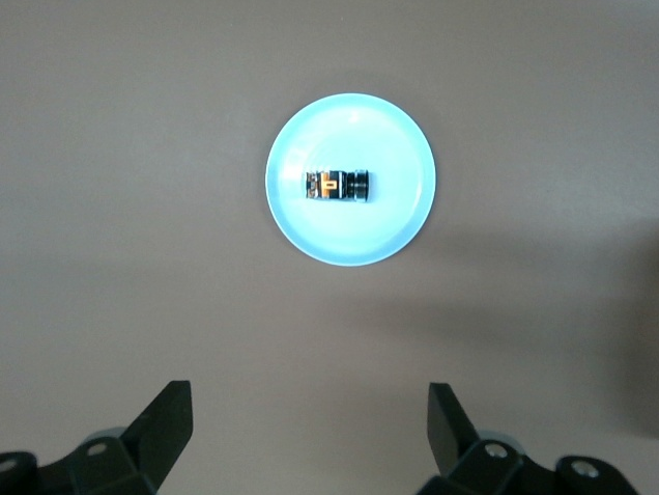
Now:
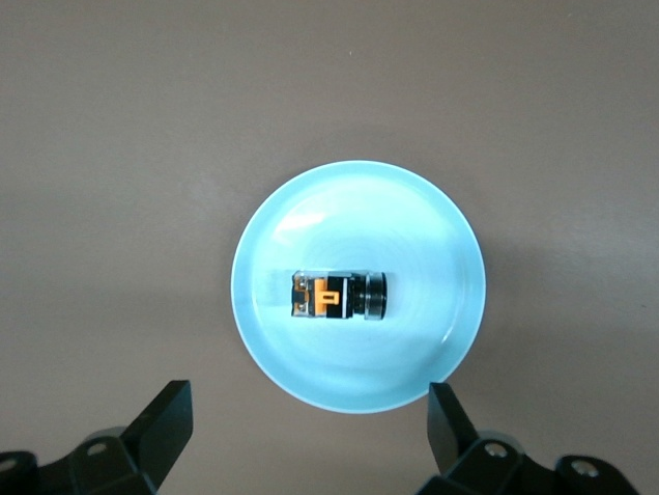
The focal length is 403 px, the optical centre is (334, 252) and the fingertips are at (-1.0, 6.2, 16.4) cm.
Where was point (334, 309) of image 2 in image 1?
[333, 192]
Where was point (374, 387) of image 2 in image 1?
[363, 246]
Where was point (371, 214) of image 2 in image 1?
[358, 132]
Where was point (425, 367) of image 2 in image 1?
[396, 233]
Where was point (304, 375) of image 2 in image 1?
[315, 240]
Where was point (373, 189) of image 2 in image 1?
[360, 114]
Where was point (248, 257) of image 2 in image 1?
[275, 165]
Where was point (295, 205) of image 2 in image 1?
[307, 127]
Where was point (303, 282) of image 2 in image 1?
[313, 176]
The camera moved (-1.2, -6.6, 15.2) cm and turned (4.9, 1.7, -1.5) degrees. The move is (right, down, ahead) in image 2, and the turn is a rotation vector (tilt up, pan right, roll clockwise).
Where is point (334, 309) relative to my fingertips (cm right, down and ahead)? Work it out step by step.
Same point in image 1: (333, 192)
Lens distortion: small
Without the rotation = (333, 192) rotated by (-4.9, -1.7, 1.5) degrees = (322, 227)
Disparity in y = 227 - 309 = -82 px
Pixels from centre = 227 - 252 = -25 px
Depth = (focal length * move down - pixels from centre * move ahead) / disparity = (403 * (-6.6) - (-25) * 15.2) / (-82) = (-2659.8 - (-380)) / (-82) = -2279.8 / (-82) = 27.8 cm
Right of the camera = (x - centre x) * depth / focal length = (334 - 334) * 27.8 / 403 = 0.0 cm
Down from the camera = (y - centre y) * depth / focal length = (309 - 252) * 27.8 / 403 = 3.9 cm
From the fingertips = (right, down, depth) - fingertips = (0.0, 3.9, 27.8) - (-1.0, 6.2, 16.4) = (1.0, -2.3, 11.4) cm
Between the fingers? no
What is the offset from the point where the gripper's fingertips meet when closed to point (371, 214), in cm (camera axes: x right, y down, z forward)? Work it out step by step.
Same point in image 1: (358, 132)
Lens distortion: small
Without the rotation = (358, 132) rotated by (-4.9, -1.7, 1.5) degrees = (348, 169)
Disparity in y = 169 - 214 = -45 px
Pixels from centre = 169 - 252 = -83 px
Depth = (focal length * move down - pixels from centre * move ahead) / disparity = (403 * (-6.6) - (-83) * 15.2) / (-45) = (-2659.8 - (-1261.6)) / (-45) = -1398.2 / (-45) = 31.1 cm
Right of the camera = (x - centre x) * depth / focal length = (371 - 334) * 31.1 / 403 = 2.9 cm
Down from the camera = (y - centre y) * depth / focal length = (214 - 252) * 31.1 / 403 = -2.9 cm
From the fingertips = (right, down, depth) - fingertips = (2.9, -2.9, 31.1) - (-1.0, 6.2, 16.4) = (3.9, -9.1, 14.7) cm
Between the fingers? no
